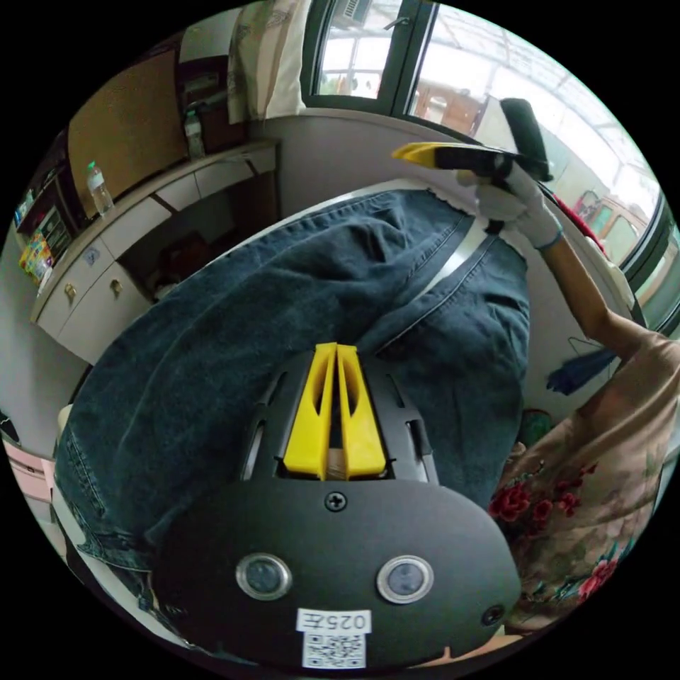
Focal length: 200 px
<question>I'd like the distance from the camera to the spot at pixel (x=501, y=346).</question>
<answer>about 29.0 cm</answer>
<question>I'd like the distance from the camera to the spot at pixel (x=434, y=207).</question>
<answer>about 51.0 cm</answer>
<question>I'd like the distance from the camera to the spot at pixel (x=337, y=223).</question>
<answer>about 36.9 cm</answer>
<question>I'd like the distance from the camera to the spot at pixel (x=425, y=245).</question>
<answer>about 38.6 cm</answer>
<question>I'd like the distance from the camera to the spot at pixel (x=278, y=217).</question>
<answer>about 128.2 cm</answer>
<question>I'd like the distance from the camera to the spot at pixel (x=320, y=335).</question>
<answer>about 25.3 cm</answer>
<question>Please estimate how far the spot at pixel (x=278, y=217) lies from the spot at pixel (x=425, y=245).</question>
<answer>about 136.7 cm</answer>
